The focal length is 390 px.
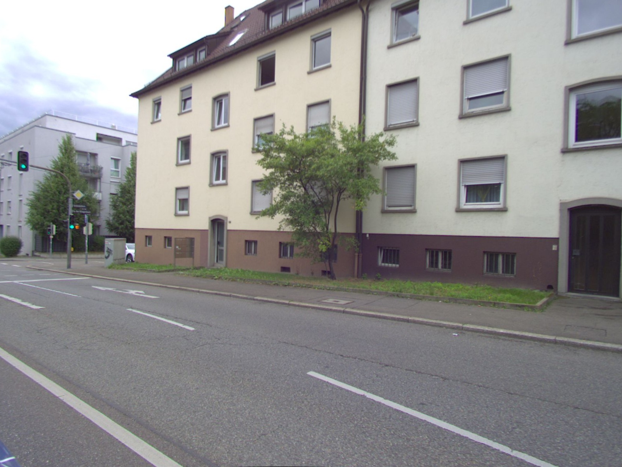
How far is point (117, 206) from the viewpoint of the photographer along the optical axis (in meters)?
41.0

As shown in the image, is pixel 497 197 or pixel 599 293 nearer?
pixel 599 293

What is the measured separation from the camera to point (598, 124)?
48.4 ft

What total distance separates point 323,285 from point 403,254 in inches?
126

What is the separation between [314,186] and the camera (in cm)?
1501

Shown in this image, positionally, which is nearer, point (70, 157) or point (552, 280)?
point (552, 280)

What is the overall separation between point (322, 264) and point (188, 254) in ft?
25.3

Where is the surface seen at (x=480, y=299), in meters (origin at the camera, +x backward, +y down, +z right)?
(-9.69, 1.56, 4.06)

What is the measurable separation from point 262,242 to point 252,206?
1.81 meters

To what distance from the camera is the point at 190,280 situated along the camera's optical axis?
15437 mm

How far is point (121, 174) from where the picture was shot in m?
45.4

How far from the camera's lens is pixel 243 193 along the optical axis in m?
18.8

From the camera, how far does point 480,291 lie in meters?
10.8

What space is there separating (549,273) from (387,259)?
194 inches

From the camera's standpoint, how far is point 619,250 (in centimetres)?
1055

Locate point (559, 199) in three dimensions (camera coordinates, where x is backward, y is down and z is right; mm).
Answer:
(-11139, -904, 6759)

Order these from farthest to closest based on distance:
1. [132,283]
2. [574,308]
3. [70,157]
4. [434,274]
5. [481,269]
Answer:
[70,157] → [132,283] → [434,274] → [481,269] → [574,308]

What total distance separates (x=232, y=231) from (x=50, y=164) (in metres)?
30.2

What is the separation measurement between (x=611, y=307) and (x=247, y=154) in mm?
14680

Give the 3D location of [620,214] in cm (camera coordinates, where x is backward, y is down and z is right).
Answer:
(-1054, -47, 789)

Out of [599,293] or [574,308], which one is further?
[599,293]

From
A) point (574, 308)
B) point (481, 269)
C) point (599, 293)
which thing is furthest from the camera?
point (481, 269)

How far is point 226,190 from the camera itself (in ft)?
64.4
